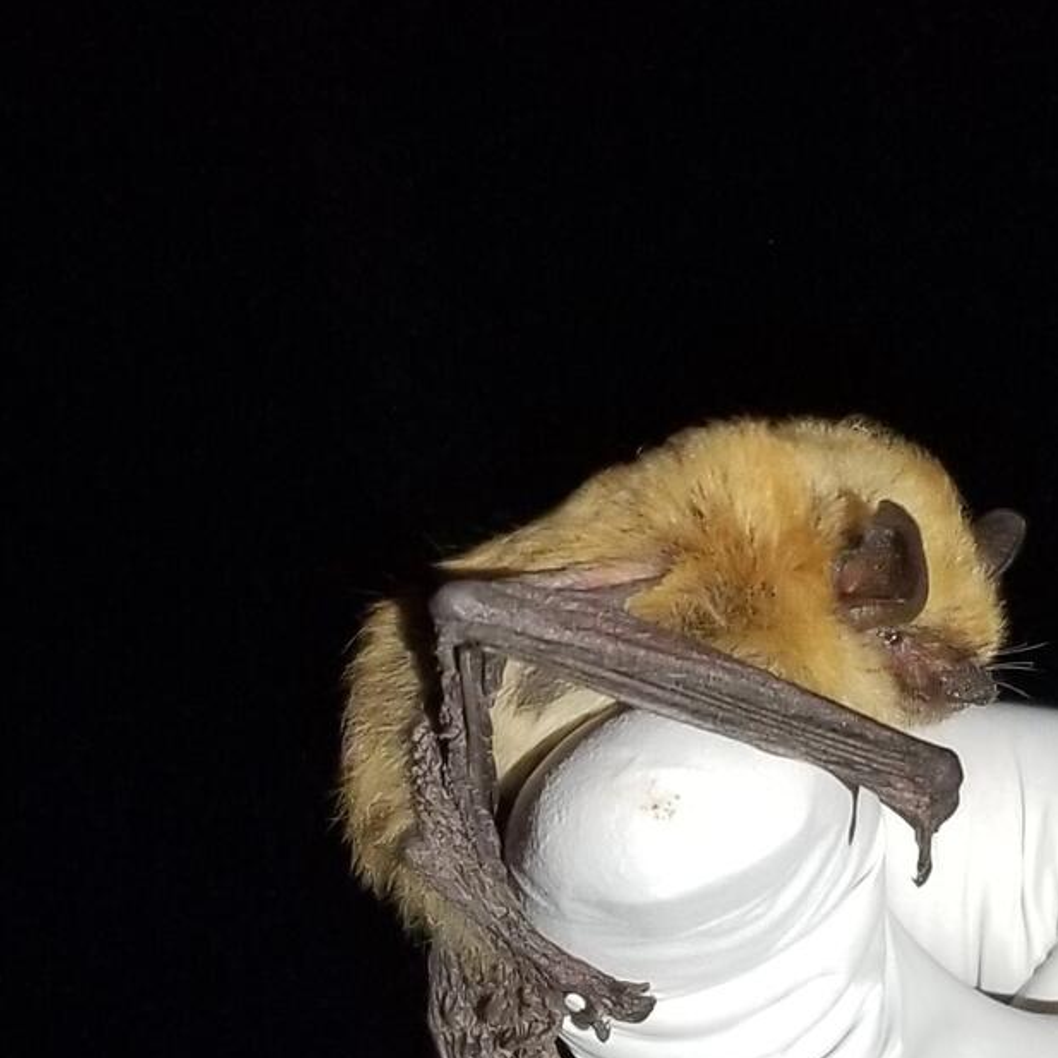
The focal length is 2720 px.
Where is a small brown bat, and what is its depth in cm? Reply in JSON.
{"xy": [655, 625], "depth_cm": 15.6}
